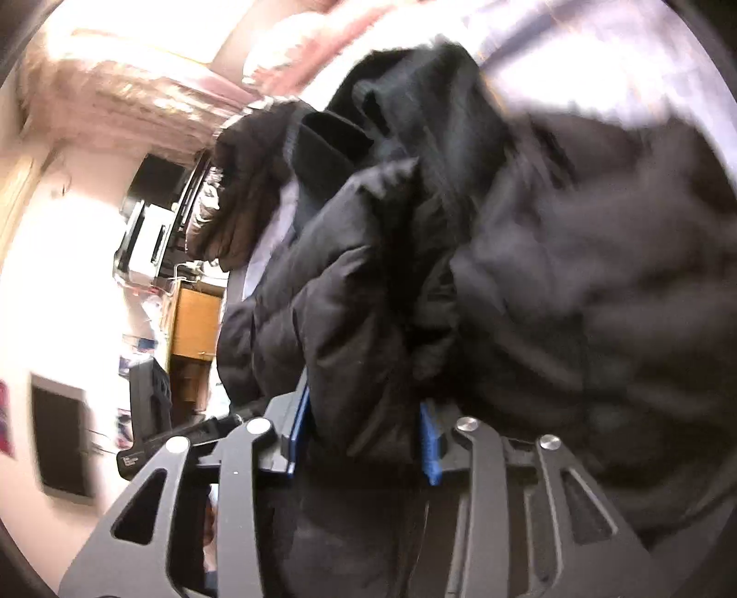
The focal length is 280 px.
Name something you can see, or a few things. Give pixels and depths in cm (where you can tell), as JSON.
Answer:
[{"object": "wooden cabinet", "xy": [198, 318], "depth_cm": 119.5}, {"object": "jacket", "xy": [576, 299]}, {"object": "bright wall", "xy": [60, 276]}]

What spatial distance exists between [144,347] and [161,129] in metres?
1.31

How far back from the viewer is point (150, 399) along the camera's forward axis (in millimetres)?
164

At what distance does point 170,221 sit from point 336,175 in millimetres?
1396

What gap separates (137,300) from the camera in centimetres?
129.4

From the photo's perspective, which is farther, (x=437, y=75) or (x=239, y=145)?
(x=239, y=145)

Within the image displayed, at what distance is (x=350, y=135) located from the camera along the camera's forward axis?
29.6 cm

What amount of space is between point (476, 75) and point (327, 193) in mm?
223

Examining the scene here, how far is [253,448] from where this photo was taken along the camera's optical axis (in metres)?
0.07

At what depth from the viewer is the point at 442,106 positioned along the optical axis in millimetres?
202

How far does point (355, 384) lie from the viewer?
0.295 feet

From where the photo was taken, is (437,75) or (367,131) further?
(367,131)

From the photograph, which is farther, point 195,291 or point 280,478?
point 195,291

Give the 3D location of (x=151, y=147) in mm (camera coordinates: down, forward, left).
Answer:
(-1049, 1306, 1452)

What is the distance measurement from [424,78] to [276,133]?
382 mm

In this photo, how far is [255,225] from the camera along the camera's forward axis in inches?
21.88

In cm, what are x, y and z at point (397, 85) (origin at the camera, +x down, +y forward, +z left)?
(-22.5, 23.2, -3.4)

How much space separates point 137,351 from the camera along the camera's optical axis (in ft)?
4.17
